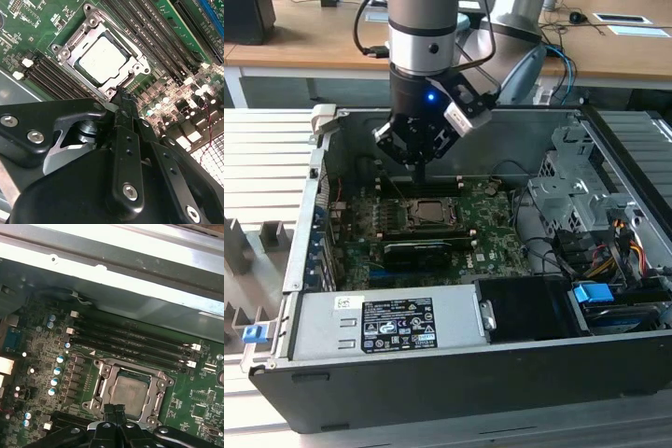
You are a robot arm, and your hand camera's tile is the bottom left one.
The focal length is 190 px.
From where this photo was taken, how far away is the spot at (161,430)?
Answer: 10.7 cm
what's the real distance the cpu cover @ (105,376) to the spot at (125,430)
Answer: 12.7 cm
distance camera the spot at (24,438)
Answer: 23.2 cm
